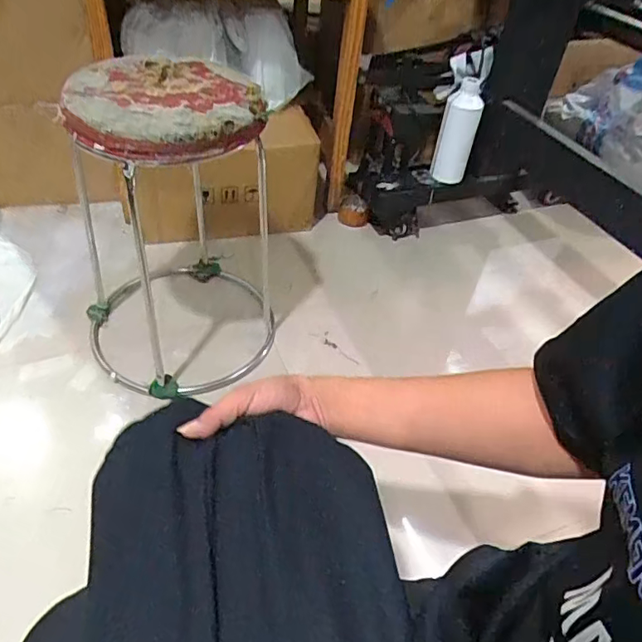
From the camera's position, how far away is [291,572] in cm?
44.2

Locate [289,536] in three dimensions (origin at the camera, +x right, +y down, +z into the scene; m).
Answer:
(-0.026, 0.183, 0.458)

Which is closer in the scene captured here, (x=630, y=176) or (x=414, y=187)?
(x=414, y=187)

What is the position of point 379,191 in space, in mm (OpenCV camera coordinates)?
(137, -304, 1262)

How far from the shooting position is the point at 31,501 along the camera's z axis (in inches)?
31.86

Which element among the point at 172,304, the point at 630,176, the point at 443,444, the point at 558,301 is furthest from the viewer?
the point at 630,176

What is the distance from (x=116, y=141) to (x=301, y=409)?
15.37 inches

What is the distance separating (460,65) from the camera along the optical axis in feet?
3.956

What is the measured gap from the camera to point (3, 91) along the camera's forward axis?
3.768 feet

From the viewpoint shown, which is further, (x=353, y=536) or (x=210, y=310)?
(x=210, y=310)

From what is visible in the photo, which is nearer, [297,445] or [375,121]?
[297,445]

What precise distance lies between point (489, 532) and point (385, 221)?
791 mm

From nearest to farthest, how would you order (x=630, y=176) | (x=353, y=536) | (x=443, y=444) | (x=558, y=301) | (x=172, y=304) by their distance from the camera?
1. (x=353, y=536)
2. (x=443, y=444)
3. (x=172, y=304)
4. (x=558, y=301)
5. (x=630, y=176)

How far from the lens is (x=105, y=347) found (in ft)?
3.335

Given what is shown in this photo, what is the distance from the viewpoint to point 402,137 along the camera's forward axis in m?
1.339

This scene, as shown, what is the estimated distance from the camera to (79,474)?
0.844 m

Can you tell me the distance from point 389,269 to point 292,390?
3.182 ft

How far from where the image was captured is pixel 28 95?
116.2 cm

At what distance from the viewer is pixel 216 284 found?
1.140 meters

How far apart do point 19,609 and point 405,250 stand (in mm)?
1104

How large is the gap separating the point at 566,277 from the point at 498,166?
1.194 feet

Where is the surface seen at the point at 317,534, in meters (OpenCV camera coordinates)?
(-0.003, 0.182, 0.458)

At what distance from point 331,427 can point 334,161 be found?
3.372 feet
